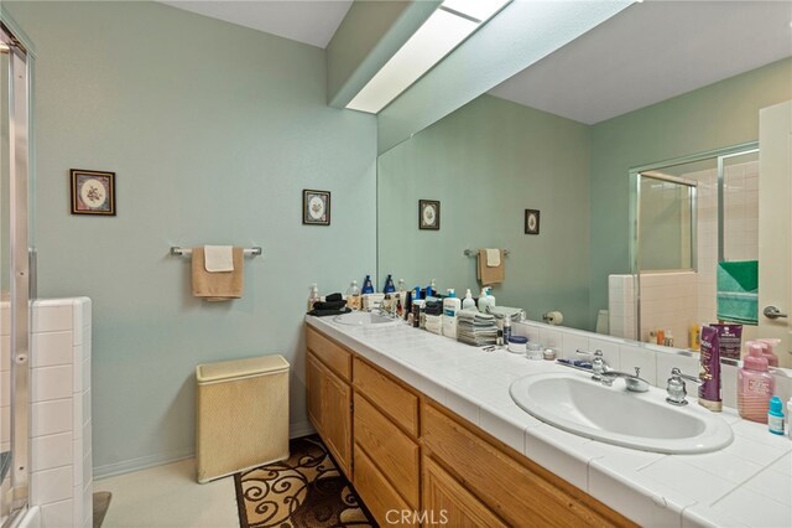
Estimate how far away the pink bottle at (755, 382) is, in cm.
88.1
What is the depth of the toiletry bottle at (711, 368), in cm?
93.8
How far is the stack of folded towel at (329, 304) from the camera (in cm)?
237.0
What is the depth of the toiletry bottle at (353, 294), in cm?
253.2
